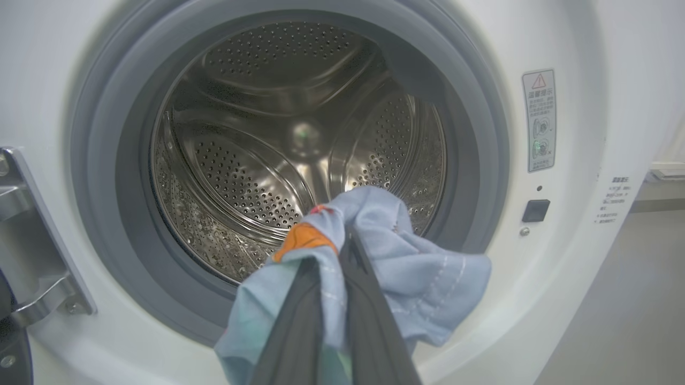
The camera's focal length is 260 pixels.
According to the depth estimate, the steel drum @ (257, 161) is 49.0 centimeters from the camera.
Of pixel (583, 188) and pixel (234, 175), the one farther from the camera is pixel (234, 175).
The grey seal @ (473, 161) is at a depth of 20.5 centimeters.
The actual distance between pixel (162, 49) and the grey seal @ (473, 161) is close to 21.8 centimeters.
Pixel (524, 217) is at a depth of 23.0 centimeters.
